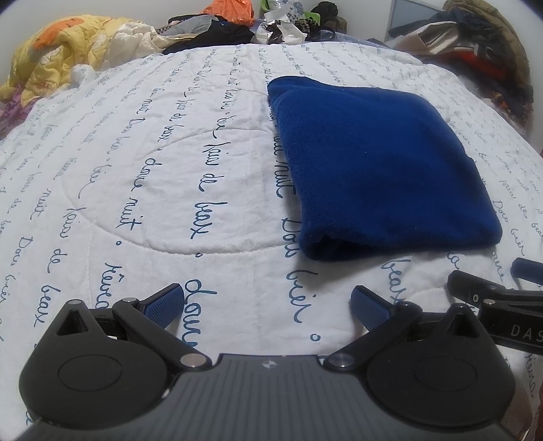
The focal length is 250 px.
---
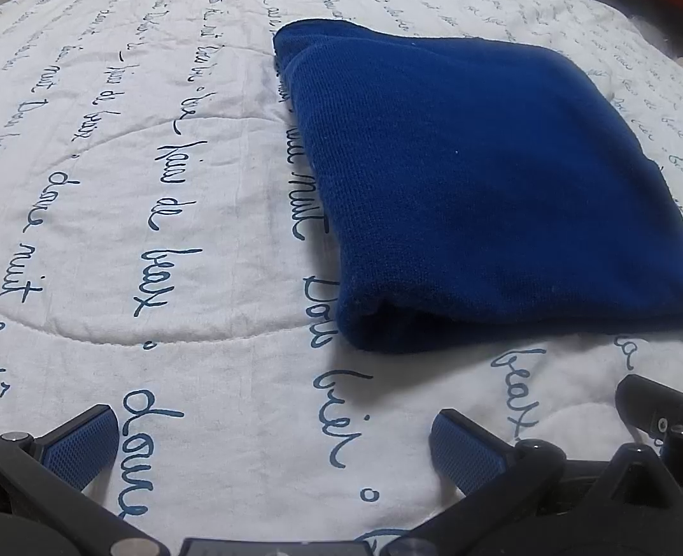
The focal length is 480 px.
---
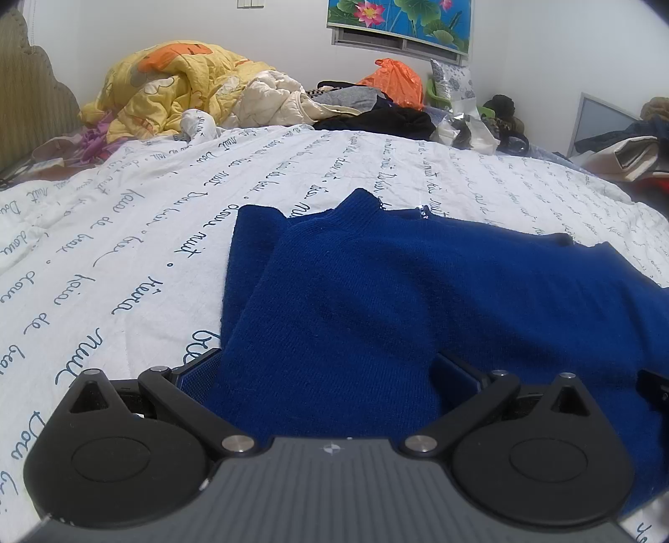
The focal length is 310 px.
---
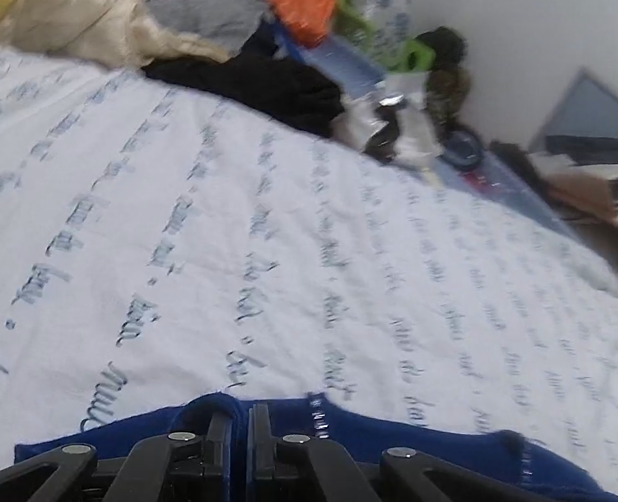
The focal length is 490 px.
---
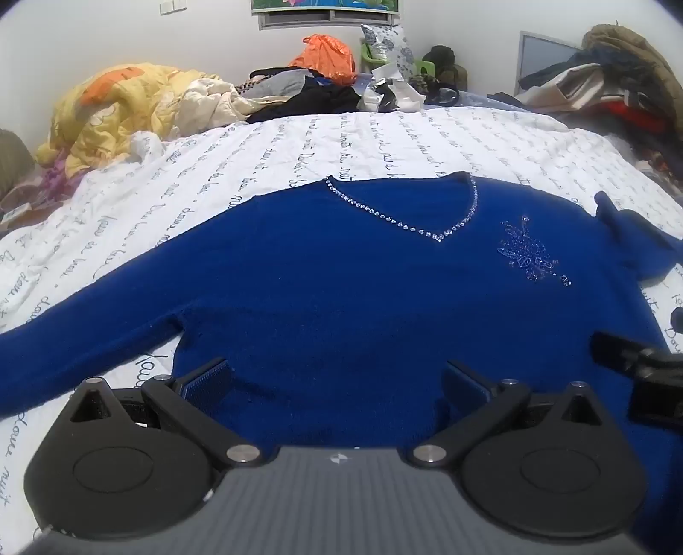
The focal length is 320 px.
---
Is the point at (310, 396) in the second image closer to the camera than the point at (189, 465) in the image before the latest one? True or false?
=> False.
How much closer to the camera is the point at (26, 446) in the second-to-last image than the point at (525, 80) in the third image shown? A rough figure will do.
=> 169 cm.
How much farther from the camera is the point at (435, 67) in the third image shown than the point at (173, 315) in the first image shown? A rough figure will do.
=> 176 cm.
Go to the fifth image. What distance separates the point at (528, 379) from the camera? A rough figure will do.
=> 17 cm.
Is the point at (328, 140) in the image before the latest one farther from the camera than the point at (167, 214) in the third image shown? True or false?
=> True.
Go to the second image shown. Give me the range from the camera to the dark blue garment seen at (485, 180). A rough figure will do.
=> 19 cm.
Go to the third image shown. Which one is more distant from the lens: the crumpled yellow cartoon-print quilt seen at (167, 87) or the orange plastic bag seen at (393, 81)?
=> The orange plastic bag.
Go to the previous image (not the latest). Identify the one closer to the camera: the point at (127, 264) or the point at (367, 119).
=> The point at (127, 264).
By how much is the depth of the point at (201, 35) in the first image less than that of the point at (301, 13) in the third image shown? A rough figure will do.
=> 87 cm.
